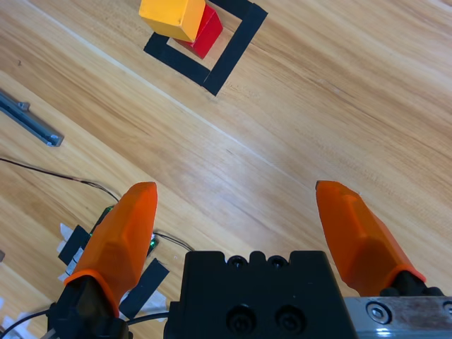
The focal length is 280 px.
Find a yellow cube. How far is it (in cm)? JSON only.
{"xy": [174, 19], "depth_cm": 22.7}
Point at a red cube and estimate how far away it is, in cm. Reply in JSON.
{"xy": [210, 27], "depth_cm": 27.4}
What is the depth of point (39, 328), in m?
0.38
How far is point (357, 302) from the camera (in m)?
0.07
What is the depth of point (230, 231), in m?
0.32
